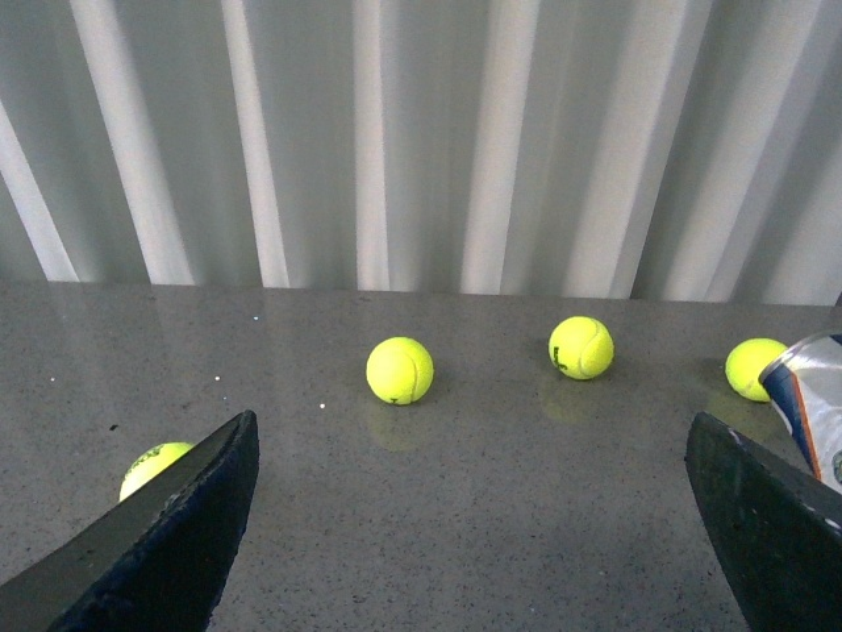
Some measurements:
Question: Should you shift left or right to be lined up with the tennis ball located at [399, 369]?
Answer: left

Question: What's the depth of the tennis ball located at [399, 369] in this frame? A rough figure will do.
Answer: 50 centimetres

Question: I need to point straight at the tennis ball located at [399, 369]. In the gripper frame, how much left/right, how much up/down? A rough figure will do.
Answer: left by 3 centimetres, down by 22 centimetres

